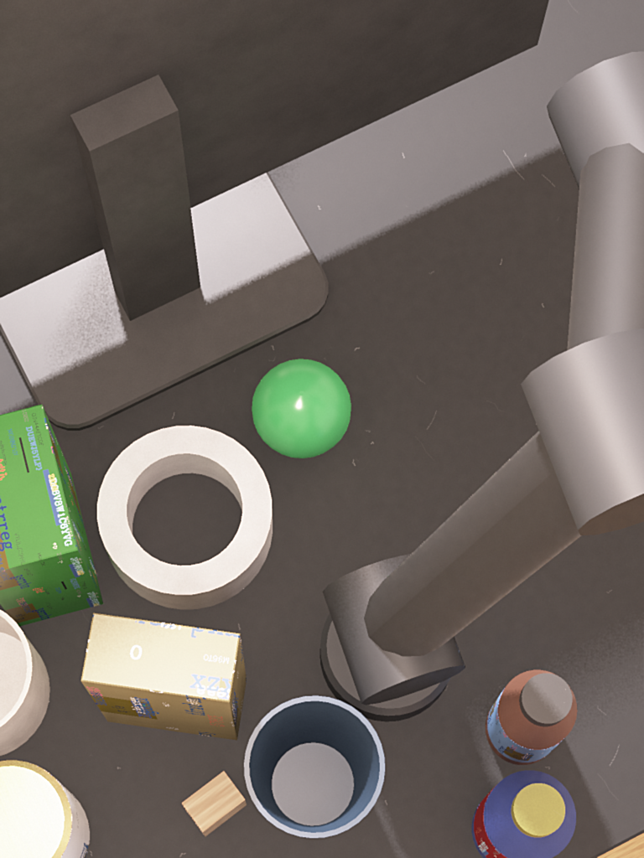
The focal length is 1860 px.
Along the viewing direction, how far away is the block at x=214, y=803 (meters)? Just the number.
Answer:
1.17
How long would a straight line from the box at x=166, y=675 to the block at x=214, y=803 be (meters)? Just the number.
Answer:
0.14
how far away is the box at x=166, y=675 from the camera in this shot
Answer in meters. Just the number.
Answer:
1.06
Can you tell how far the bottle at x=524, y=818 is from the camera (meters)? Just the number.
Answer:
1.07
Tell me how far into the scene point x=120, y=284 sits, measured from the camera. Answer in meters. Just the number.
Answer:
1.23
